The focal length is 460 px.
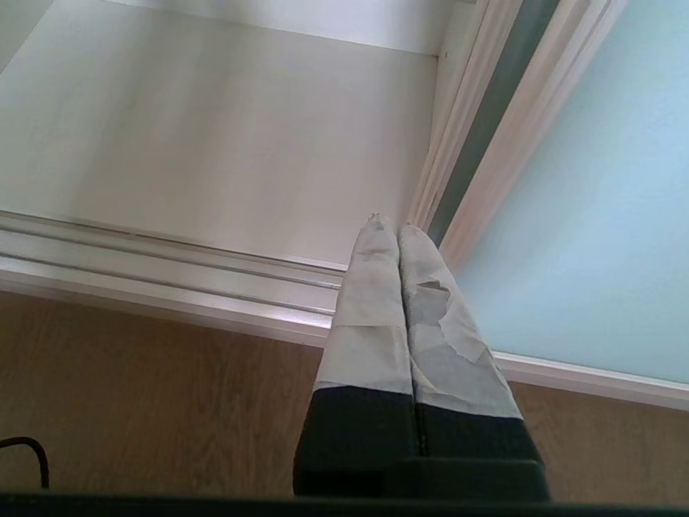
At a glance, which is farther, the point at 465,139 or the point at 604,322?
the point at 604,322

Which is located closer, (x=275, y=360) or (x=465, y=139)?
(x=465, y=139)

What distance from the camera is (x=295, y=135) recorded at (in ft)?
2.488

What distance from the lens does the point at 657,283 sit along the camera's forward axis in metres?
0.447

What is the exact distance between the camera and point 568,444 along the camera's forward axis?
67.9 centimetres

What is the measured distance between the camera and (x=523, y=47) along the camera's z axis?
0.258 metres

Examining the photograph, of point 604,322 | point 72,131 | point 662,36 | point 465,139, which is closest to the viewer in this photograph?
point 662,36

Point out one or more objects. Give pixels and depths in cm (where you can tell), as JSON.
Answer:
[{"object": "frosted teal sliding wardrobe door", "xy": [650, 194], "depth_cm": 33.2}, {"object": "black cable", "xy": [18, 441]}]

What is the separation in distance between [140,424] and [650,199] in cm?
64.9

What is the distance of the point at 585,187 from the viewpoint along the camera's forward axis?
333mm

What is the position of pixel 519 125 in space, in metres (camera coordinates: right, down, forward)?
(0.105, -0.080, 0.276)

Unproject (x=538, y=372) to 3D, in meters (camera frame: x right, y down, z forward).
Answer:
(0.300, 0.176, 0.709)

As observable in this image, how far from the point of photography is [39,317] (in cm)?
69.4

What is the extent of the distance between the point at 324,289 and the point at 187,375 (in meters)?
0.234

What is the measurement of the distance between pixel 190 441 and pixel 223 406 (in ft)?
0.199

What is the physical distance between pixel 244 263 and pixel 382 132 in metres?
0.315

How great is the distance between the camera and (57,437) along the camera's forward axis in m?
0.623

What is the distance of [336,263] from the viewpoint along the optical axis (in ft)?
2.249
